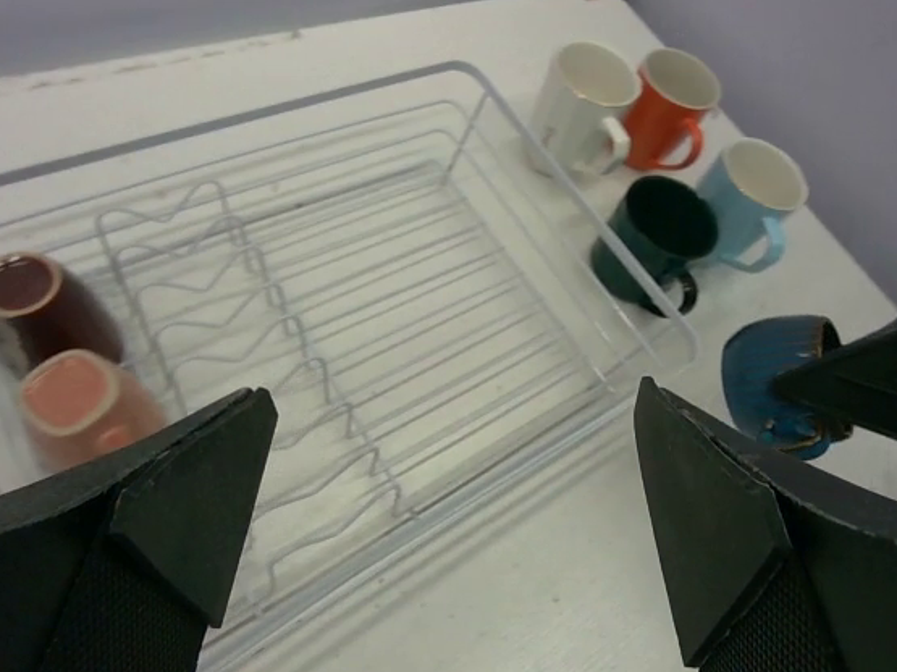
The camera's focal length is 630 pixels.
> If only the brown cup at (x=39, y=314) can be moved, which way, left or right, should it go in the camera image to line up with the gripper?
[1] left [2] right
2
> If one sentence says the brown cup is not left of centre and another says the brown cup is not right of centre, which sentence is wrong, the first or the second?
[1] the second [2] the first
2
